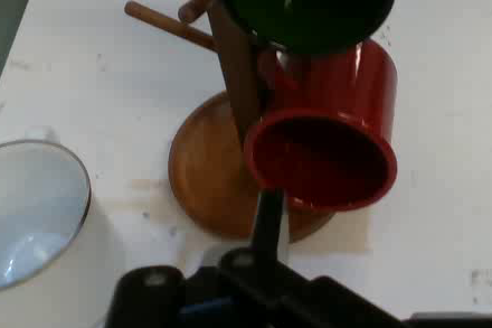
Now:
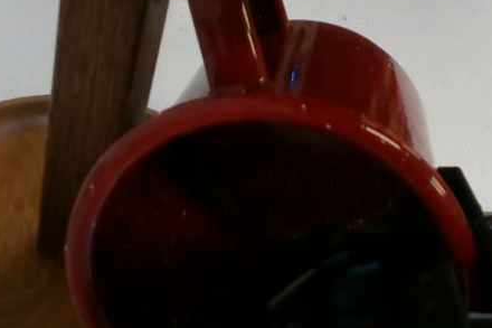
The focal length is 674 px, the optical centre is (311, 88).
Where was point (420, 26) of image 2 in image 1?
out of view
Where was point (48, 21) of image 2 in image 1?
hidden
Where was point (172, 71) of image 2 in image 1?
hidden
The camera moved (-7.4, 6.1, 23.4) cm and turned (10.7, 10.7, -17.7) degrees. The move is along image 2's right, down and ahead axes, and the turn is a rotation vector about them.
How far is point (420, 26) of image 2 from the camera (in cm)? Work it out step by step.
Same point in image 1: out of view, so can't triangulate
Depth by eye ≈ 48.0 cm
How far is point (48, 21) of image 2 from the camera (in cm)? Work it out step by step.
Same point in image 1: hidden, so can't triangulate
Depth by eye ≈ 37.2 cm
